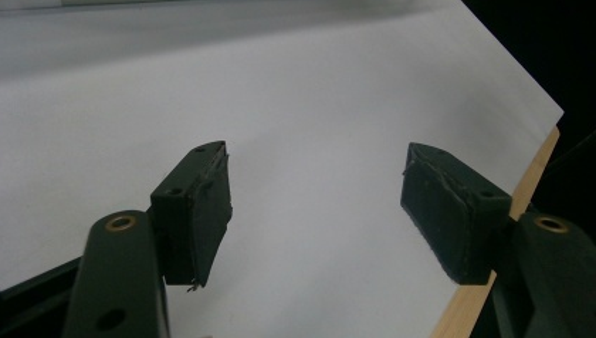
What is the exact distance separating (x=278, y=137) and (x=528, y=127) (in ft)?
1.286

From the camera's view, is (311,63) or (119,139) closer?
(119,139)

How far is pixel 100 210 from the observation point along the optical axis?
0.139 m

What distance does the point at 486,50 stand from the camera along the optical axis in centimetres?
48.0

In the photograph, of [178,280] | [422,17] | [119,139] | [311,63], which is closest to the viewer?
[178,280]

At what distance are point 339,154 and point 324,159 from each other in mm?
16

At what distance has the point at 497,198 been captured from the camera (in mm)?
72

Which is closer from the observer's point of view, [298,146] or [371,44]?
[298,146]

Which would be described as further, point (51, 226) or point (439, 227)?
point (51, 226)

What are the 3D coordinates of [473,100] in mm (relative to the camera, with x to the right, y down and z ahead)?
(214, -84, 374)

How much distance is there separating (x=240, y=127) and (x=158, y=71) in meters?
0.059

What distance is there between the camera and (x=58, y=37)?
16.7cm

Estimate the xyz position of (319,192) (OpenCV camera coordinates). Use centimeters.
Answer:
(1.4, 1.5, 20.1)

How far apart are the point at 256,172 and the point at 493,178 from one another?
0.841 feet

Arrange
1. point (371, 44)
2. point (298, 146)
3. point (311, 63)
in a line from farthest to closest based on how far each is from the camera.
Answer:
point (371, 44)
point (311, 63)
point (298, 146)

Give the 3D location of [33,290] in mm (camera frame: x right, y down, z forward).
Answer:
(-53, 24, 61)

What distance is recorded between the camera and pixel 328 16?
1.008ft

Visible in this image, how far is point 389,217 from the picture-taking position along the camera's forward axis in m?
0.219

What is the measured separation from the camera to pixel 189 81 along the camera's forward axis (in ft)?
0.635

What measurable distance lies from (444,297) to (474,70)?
33.7 cm

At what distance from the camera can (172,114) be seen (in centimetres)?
17.8

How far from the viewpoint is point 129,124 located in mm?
163

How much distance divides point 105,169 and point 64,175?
16 mm
